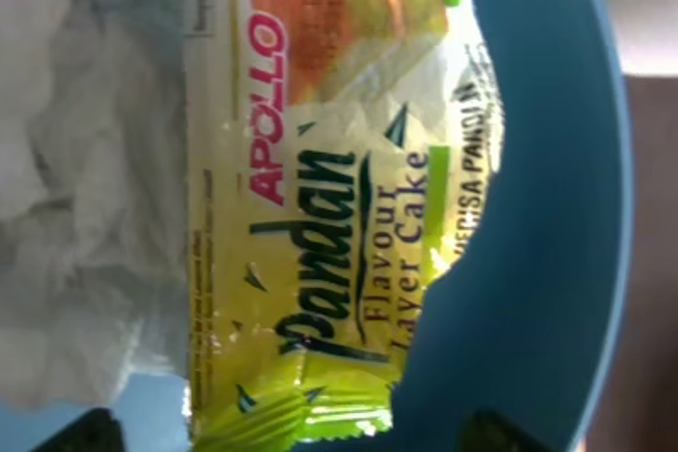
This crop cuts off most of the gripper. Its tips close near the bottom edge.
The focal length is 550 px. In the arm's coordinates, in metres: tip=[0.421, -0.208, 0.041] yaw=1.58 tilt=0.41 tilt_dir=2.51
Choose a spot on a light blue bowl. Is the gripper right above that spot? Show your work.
Light blue bowl: at (517, 329)
Where the gripper would land: (239, 357)
Offset right in the image ~ 0.053 m
Offset up in the image ~ 0.014 m
Image right, in the arm's axes = (cos(yaw), sin(yaw)) = (cos(1.58), sin(1.58)) = (-0.009, 1.000)
Image up, in the arm's axes = (-sin(yaw), cos(yaw)) = (-1.000, -0.009)
Move = offset right * image right + offset up * image up = 0.053 * (-0.009, 1.000) + 0.014 * (-1.000, -0.009) = (-0.014, 0.053) m
Target = tip + move = (0.421, -0.208) + (-0.014, 0.053) = (0.407, -0.155) m
Length of the move = sqrt((-0.014)**2 + 0.053**2) = 0.055 m
Lined up (within 0.02 m)? 0.055 >= 0.02, so no
